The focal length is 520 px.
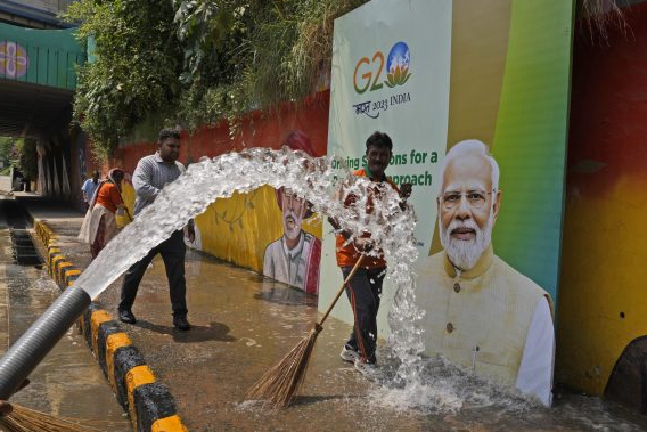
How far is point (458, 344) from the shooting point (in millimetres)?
3505

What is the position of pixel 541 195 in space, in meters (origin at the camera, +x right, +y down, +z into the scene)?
(1.25, -0.12, 3.02)

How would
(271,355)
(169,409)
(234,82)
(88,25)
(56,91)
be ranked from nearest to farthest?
(169,409) → (271,355) → (234,82) → (88,25) → (56,91)

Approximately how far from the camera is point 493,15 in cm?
338

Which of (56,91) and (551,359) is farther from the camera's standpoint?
(56,91)

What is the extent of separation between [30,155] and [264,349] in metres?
43.4

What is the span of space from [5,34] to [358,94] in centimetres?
1484

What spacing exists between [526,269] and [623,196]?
2.25 feet

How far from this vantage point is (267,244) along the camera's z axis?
7.13m

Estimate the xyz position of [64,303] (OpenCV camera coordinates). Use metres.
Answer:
(-0.91, 0.31, 1.80)

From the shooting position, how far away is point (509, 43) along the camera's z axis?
10.7 ft

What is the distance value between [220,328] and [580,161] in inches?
122

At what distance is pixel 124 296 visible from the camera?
458 centimetres

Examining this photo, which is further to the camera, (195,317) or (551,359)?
(195,317)

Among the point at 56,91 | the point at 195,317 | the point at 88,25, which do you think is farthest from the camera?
the point at 56,91

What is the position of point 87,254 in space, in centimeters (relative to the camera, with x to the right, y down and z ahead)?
(-400, 66, 872)

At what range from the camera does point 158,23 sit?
417 inches

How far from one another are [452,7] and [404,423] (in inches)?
109

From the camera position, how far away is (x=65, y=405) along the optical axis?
361 centimetres

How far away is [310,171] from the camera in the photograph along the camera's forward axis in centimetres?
516

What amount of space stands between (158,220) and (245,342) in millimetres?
1319

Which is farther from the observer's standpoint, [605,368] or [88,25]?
[88,25]

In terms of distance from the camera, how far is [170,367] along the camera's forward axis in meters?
3.54
